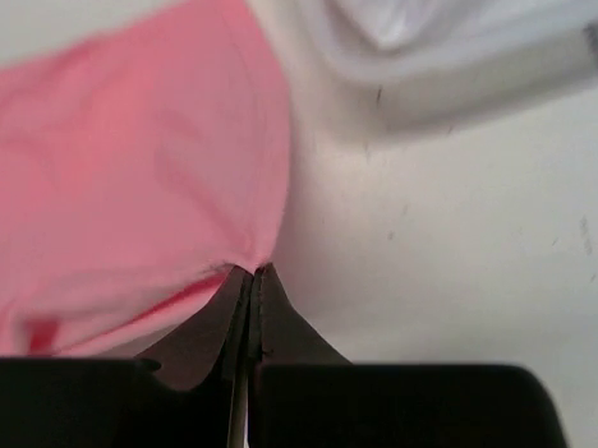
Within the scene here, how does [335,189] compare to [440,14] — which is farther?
[335,189]

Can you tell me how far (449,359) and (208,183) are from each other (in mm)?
218

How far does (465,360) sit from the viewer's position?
0.370 metres

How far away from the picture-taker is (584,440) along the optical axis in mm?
362

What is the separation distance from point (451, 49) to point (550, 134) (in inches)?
5.67

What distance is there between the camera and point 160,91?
1.253 feet

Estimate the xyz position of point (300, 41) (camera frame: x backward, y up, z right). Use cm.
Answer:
(-39.0, 14.3, 0.1)

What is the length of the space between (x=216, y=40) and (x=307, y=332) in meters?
0.346

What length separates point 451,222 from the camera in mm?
376

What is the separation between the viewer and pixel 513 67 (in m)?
0.381

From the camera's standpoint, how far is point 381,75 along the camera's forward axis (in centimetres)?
28.5

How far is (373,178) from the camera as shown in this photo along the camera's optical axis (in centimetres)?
38.1

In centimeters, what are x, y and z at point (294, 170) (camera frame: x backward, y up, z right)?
(-38.3, 4.1, -0.4)

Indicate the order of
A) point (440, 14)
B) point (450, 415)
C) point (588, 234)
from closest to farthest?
point (450, 415)
point (440, 14)
point (588, 234)

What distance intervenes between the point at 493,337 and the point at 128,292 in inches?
10.32

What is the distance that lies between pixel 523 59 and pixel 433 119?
81 mm

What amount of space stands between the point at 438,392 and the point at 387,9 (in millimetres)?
356

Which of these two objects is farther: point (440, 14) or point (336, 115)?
point (336, 115)

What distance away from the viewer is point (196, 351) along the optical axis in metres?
0.082

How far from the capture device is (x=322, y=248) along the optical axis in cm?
37.9

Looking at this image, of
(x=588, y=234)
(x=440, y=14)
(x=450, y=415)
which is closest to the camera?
(x=450, y=415)

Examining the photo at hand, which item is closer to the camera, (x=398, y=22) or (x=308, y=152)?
(x=398, y=22)

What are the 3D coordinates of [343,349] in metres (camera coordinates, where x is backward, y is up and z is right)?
(-0.374, -0.093, 0.032)
